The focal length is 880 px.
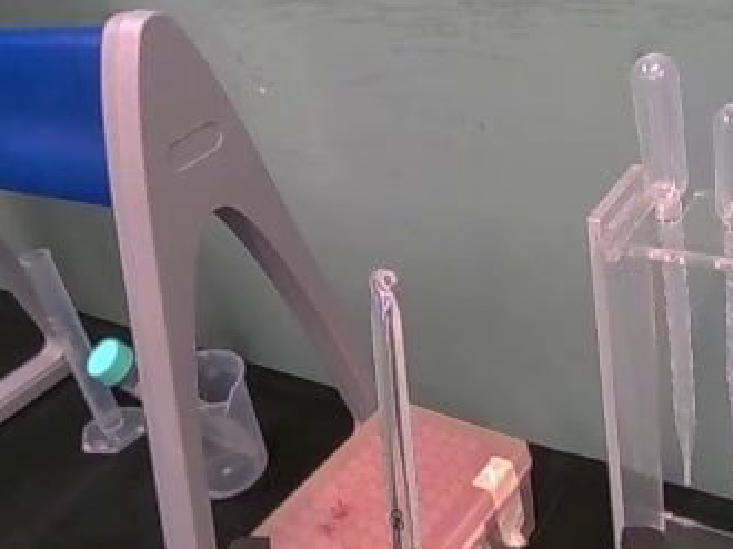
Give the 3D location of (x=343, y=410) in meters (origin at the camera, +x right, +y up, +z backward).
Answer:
(-0.014, -0.084, -0.548)

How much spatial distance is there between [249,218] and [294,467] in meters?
0.20

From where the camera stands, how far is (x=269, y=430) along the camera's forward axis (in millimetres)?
548

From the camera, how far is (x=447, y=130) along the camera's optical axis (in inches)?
29.14

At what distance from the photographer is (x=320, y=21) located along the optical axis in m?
0.76

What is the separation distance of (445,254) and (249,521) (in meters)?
0.39

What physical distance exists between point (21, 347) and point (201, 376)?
256mm

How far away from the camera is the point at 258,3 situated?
31.34 inches

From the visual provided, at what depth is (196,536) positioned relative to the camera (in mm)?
371

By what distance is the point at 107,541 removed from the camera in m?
0.49

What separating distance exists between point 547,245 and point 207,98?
1.483 feet

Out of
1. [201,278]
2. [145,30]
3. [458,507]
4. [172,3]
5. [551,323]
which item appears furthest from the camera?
[201,278]

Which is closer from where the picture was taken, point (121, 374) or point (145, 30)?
point (145, 30)

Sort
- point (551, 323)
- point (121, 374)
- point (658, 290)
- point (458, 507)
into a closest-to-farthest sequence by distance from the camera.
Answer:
1. point (658, 290)
2. point (458, 507)
3. point (121, 374)
4. point (551, 323)

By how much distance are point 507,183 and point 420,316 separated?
0.655ft

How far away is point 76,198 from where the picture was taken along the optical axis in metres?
0.36

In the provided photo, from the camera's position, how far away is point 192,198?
1.129 ft

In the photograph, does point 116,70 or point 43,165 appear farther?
point 43,165

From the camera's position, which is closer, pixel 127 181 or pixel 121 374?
pixel 127 181

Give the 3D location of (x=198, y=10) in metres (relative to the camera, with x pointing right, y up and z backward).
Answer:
(-0.162, 0.257, -0.849)

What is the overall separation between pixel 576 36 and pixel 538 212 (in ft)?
0.51

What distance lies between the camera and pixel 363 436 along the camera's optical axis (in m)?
0.43

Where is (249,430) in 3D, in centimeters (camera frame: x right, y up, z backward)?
(-6.6, -8.8, -50.2)
